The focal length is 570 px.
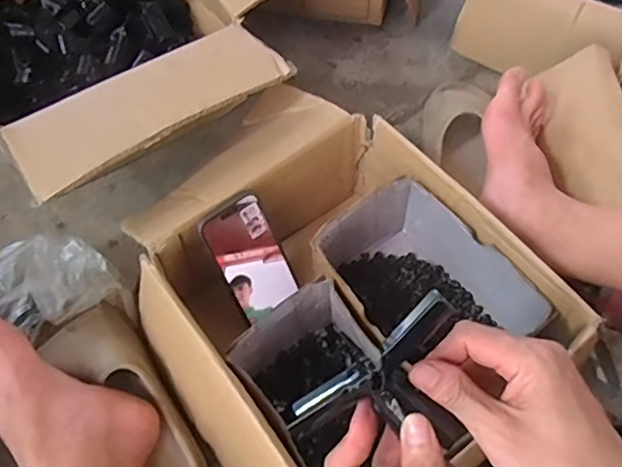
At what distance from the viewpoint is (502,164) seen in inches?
24.61

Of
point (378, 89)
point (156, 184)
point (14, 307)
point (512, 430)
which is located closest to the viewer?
point (512, 430)

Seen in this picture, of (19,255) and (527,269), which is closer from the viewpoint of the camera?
(527,269)

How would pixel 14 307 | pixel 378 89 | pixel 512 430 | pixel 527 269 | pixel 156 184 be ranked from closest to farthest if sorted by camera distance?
1. pixel 512 430
2. pixel 527 269
3. pixel 14 307
4. pixel 156 184
5. pixel 378 89

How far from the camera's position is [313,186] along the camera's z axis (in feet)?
2.159

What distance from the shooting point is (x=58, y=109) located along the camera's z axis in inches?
23.79

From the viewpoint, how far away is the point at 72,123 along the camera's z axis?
0.594 metres

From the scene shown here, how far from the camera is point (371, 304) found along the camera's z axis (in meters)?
0.626

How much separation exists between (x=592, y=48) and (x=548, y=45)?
9.9 cm

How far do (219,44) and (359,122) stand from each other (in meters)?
0.198

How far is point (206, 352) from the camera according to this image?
489 millimetres

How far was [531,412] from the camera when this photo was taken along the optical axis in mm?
313

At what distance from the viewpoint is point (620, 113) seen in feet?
2.091

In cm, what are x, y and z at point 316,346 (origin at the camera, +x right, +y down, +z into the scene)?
(0.6, 12.0, 60.9)

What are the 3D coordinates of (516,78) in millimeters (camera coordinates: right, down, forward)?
(235, -177, 655)

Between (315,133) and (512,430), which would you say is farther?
(315,133)

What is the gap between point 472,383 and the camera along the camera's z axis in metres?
0.330

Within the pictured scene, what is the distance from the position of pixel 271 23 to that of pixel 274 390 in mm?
594

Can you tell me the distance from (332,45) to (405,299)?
0.464 metres

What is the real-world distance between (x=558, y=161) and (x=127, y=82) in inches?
19.72

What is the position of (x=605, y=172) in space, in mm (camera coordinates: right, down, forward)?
(326, -67, 633)

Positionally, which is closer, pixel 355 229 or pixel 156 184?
pixel 355 229
